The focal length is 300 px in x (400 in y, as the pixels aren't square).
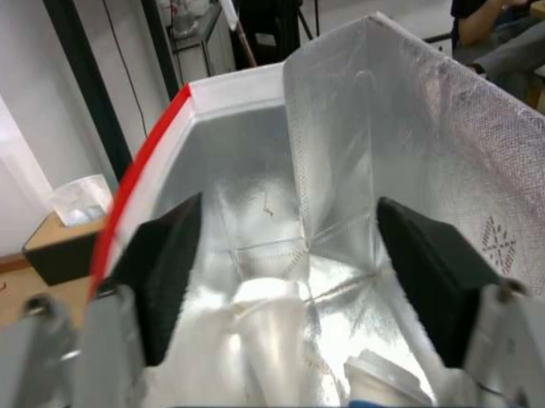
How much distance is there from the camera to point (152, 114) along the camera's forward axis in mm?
1097

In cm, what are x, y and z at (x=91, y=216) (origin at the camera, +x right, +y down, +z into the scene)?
(-36.5, 1.9, 59.5)

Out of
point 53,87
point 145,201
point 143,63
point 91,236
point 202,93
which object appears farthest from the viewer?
point 143,63

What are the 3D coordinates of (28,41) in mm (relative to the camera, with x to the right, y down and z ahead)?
(-514, -259, 615)

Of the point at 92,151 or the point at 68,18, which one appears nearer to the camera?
the point at 68,18

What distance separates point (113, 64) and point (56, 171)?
1.099 ft

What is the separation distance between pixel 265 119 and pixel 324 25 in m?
2.254

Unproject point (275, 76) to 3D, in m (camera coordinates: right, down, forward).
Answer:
(0.003, -0.093, 0.292)

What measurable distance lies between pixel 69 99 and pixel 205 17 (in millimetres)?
1228

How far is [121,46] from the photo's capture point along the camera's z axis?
919 millimetres

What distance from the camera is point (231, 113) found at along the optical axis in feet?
0.944

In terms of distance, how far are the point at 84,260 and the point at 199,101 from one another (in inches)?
18.08

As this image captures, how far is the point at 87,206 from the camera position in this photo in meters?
0.592

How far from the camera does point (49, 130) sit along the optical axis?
2.149 ft

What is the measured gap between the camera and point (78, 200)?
588 mm

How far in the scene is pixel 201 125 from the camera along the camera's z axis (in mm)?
283

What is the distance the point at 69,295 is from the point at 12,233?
0.656 ft

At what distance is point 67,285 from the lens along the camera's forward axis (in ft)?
1.959

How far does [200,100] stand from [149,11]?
0.987 m

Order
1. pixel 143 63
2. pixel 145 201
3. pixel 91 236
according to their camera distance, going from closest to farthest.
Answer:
pixel 145 201 → pixel 91 236 → pixel 143 63

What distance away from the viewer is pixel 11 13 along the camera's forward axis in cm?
58.1

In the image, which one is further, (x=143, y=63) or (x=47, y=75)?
(x=143, y=63)

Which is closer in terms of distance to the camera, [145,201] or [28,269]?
[145,201]
